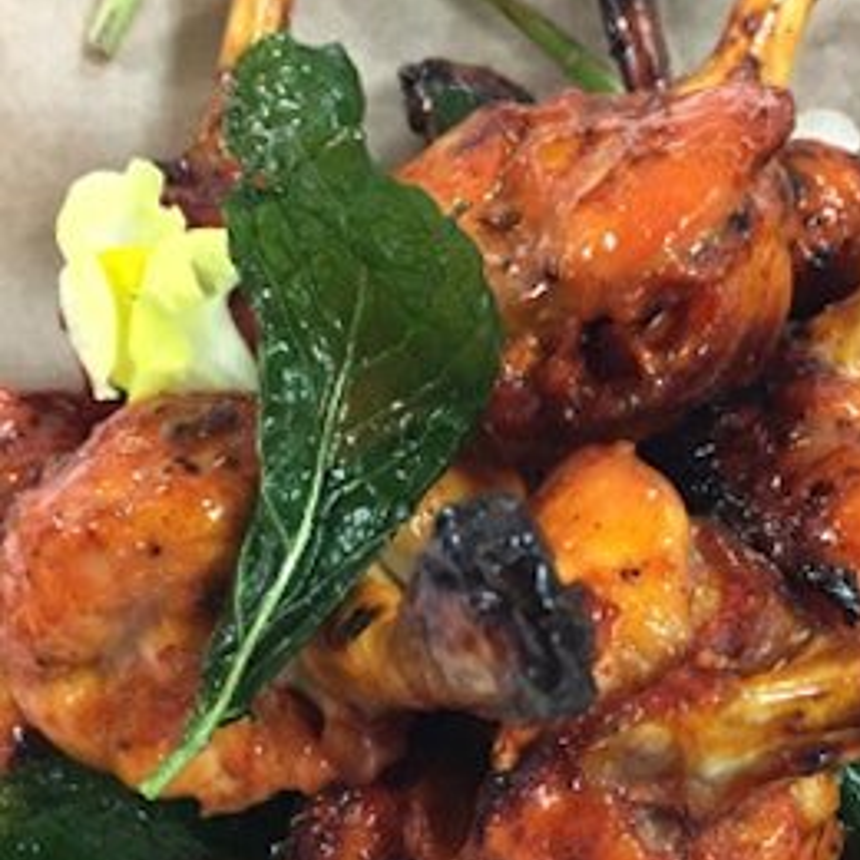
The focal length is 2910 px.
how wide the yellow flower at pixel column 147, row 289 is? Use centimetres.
From the image, the width of the yellow flower at pixel column 147, row 289 is estimated at 2.2 cm.
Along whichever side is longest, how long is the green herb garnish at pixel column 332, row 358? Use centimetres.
Judging from the image, the green herb garnish at pixel column 332, row 358 is about 8.2 cm long.
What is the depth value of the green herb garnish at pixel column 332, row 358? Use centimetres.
The range from the camera to the green herb garnish at pixel column 332, row 358 is 31.3 cm.
